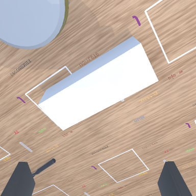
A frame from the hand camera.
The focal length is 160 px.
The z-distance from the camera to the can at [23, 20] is 15.3 cm.
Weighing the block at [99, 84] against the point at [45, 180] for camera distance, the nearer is the block at [99, 84].
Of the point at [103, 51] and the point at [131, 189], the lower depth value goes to the point at [103, 51].
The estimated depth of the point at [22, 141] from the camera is 27.9 cm.
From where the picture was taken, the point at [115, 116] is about 25.6 cm away.
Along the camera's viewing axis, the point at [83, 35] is 19.4 cm out.
